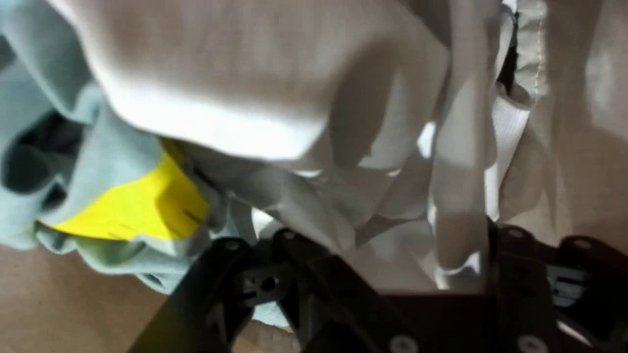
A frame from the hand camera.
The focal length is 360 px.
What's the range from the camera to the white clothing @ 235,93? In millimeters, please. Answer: 87 mm
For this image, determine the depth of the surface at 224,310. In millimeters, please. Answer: 106 mm
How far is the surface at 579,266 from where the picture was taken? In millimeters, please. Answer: 113 mm
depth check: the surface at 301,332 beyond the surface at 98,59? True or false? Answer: true
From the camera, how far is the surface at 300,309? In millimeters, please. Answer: 104 mm
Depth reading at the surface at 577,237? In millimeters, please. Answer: 120 mm
